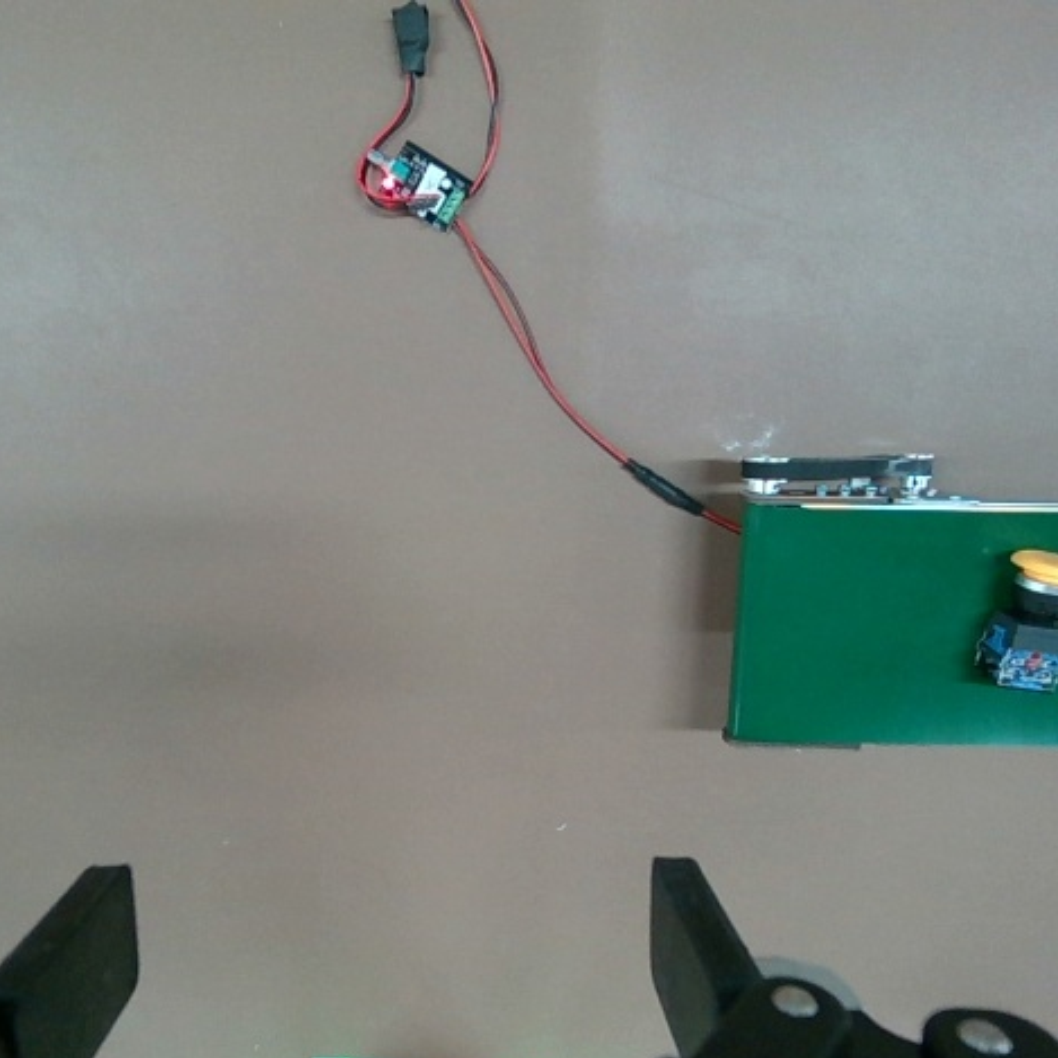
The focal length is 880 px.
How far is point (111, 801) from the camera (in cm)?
64.8
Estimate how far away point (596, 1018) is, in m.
0.667
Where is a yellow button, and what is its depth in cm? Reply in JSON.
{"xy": [1056, 569], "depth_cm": 49.5}
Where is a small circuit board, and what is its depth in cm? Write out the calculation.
Pixel: (434, 186)
Edges: (390, 164), (459, 207)
Size in pixels = √((459 − 390)² + (207 − 164)²) = 81 px
Real size ≈ 5.0 cm
Depth = focal length × real size / size in pixels = 880 × 5.0 / 81 = 54.3 cm
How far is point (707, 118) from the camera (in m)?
0.529
